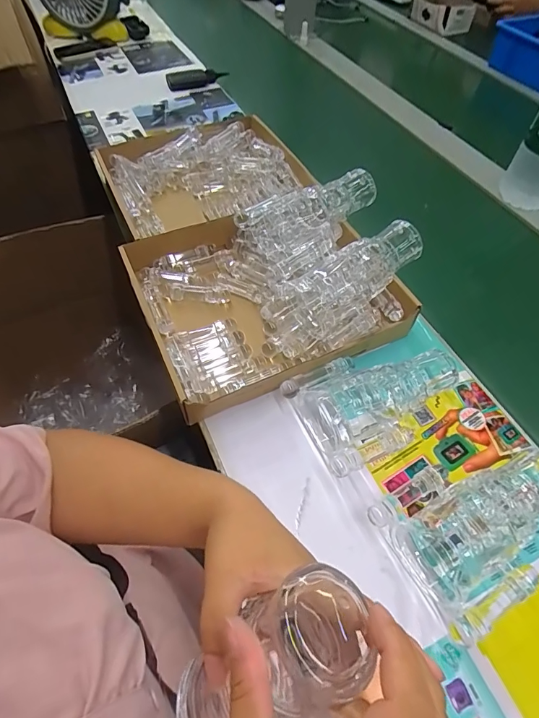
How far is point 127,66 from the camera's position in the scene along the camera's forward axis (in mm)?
1084

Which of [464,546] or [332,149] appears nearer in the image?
[464,546]

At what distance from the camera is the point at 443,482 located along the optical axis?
0.395 meters

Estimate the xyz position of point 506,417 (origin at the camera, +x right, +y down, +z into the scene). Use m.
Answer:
(0.279, 0.069, 0.477)

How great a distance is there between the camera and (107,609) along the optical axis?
265 millimetres

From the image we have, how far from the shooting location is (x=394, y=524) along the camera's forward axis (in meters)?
0.373

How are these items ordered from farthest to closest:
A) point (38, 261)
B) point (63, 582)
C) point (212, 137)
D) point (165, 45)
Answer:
point (165, 45)
point (38, 261)
point (212, 137)
point (63, 582)

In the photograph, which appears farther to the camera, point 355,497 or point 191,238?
point 191,238

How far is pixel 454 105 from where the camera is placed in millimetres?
1370

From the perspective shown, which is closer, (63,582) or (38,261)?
(63,582)

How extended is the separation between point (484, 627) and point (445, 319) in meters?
0.619

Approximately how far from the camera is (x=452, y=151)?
898mm

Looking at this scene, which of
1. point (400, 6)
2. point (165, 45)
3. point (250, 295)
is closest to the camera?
point (250, 295)

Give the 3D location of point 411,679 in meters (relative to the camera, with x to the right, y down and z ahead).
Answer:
(0.054, 0.121, 0.153)

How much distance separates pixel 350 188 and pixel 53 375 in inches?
35.27

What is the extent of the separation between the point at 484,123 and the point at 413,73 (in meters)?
0.336

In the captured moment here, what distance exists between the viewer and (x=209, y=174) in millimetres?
711

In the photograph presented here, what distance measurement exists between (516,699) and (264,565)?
280 millimetres

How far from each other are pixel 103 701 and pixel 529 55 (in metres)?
1.533

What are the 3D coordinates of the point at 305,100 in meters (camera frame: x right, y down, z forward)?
(0.115, -0.834, 1.301)

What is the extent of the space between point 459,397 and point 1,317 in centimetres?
99.9

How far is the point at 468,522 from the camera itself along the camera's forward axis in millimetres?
369

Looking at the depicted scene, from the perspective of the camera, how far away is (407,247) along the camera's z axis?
504 mm
